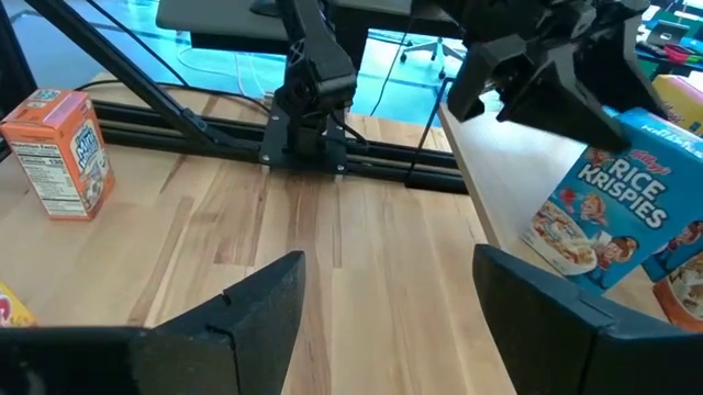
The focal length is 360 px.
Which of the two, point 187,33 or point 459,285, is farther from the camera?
point 187,33

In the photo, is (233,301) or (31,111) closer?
(233,301)

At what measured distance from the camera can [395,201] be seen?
53.3cm

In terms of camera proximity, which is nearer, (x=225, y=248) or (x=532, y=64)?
(x=532, y=64)

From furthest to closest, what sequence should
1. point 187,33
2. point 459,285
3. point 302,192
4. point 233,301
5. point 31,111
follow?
point 187,33 → point 302,192 → point 459,285 → point 31,111 → point 233,301

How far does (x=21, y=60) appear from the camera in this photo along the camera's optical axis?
1.374ft

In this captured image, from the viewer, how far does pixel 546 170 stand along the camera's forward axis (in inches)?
15.64

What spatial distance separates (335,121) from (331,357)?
36.1 centimetres

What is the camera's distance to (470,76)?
0.22m

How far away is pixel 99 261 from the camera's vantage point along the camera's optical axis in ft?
1.19

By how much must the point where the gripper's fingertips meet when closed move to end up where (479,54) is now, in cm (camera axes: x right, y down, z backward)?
(6.0, -10.1, -9.7)

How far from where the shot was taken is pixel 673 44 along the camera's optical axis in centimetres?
222.2

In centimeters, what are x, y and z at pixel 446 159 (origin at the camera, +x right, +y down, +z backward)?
(15.0, -6.3, -60.5)

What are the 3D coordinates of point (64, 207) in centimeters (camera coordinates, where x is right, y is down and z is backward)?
(-31.5, 1.2, -37.7)

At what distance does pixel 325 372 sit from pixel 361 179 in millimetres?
293

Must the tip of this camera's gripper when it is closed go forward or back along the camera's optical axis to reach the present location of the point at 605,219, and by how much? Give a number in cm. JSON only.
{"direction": "forward", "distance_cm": 13.6}

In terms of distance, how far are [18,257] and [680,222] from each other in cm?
55.2

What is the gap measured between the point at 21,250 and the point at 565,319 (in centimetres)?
47.7

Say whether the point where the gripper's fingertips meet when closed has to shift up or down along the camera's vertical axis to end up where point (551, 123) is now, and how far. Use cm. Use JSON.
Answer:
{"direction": "up", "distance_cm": 6.8}

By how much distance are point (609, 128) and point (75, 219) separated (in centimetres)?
50.6

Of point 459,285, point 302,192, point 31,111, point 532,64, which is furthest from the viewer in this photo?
point 302,192

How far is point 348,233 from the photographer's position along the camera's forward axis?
46.7 cm

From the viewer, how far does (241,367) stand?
61 millimetres

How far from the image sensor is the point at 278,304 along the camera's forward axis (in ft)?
0.26

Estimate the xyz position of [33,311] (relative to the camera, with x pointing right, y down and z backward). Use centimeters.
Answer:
(-29.3, 10.3, -31.7)

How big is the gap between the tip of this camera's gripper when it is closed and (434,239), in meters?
0.40

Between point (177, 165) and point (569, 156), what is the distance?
1.680 ft
